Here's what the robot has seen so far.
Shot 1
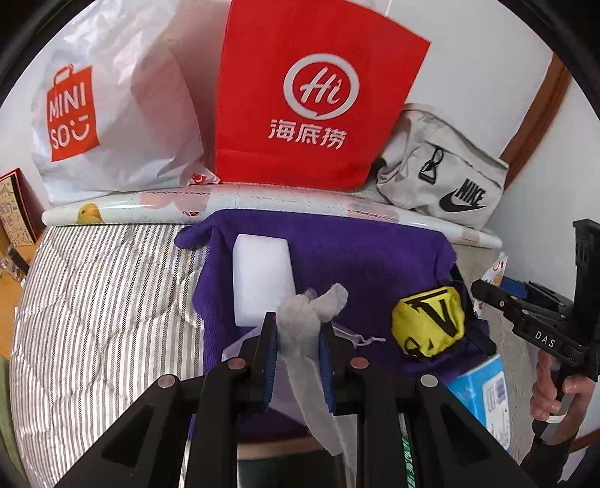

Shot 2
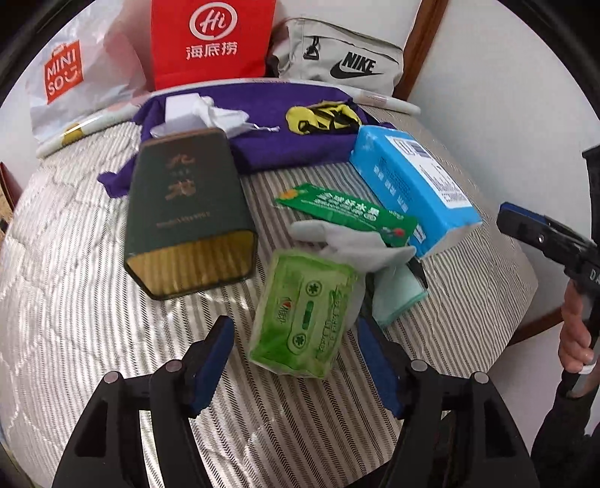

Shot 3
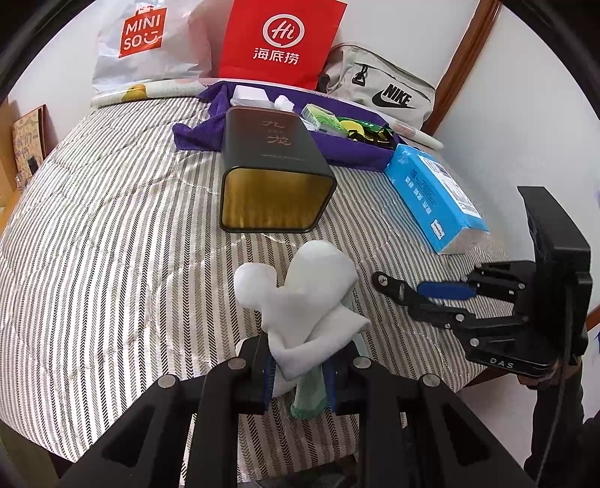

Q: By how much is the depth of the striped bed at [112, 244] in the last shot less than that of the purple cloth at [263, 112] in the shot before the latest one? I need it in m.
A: 0.161 m
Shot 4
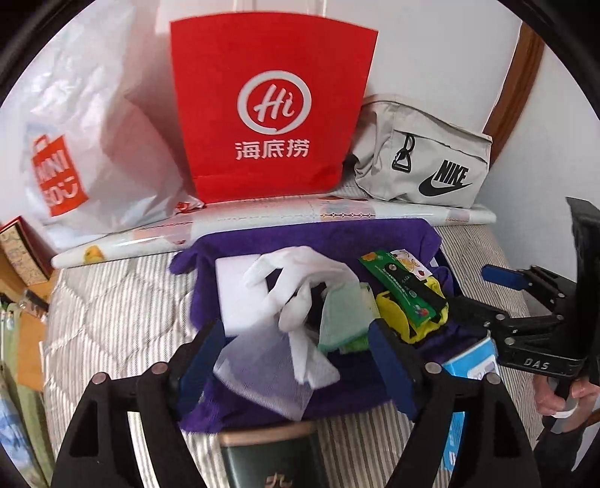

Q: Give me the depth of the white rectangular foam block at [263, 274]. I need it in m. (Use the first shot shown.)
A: 0.196 m
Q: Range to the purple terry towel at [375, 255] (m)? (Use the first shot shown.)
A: 0.283 m
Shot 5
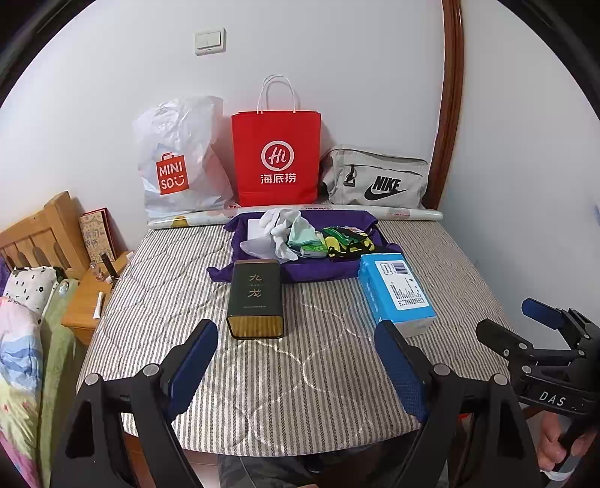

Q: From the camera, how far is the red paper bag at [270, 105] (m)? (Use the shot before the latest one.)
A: 0.220 m
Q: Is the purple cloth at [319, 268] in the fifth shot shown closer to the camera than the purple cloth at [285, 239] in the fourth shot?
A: nope
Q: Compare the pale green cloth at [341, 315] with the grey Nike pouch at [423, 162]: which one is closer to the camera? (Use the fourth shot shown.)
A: the pale green cloth
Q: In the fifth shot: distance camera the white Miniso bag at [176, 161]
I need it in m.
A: 0.470 m
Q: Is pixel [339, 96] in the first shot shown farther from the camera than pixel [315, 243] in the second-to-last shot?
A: nope
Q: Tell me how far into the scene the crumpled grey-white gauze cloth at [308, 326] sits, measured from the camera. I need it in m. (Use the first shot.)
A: 0.113 m
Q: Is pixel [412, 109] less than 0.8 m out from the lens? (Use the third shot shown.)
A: yep
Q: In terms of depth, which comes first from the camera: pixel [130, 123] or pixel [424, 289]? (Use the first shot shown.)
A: pixel [130, 123]
